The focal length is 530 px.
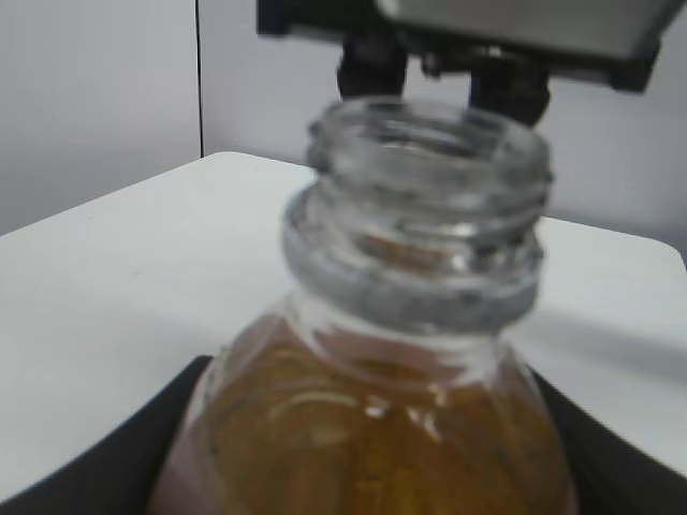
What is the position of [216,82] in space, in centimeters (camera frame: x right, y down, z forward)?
(-18.8, -23.4, 78.6)

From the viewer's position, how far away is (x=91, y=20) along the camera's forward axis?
2.025 ft

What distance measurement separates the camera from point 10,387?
1.003 feet

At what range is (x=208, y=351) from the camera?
0.356 metres

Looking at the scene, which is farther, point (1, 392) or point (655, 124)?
point (655, 124)

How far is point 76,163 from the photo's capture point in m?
0.654

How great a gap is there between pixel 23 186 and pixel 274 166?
0.980 feet

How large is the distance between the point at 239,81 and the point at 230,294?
0.445m

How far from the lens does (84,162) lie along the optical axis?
2.176 ft

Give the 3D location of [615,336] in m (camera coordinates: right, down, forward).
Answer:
(0.212, 0.075, 0.415)

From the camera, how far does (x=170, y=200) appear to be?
586 millimetres

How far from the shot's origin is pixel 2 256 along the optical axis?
437 millimetres

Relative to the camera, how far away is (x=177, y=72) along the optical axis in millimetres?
753

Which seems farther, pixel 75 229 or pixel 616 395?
pixel 75 229

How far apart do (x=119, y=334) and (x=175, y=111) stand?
1.607 ft

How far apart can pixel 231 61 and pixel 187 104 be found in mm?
94

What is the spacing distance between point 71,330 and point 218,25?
1.750 feet

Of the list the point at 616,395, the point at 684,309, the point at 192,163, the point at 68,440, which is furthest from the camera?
the point at 192,163

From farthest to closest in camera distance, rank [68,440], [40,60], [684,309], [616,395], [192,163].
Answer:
[192,163] → [40,60] → [684,309] → [616,395] → [68,440]

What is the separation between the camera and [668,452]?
30.8cm

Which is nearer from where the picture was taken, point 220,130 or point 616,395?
point 616,395

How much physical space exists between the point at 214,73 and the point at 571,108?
0.492m

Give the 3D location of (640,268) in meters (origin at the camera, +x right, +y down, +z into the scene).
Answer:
(0.296, 0.029, 0.531)
